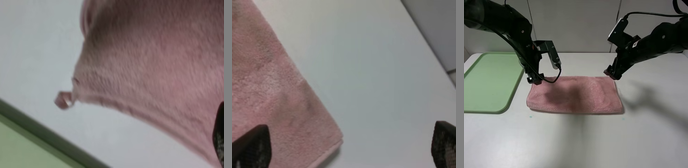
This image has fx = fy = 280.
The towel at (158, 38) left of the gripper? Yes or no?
No
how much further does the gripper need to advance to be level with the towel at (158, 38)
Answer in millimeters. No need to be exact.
68 mm
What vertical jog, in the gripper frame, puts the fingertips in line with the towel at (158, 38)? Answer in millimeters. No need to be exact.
Up: 18 mm
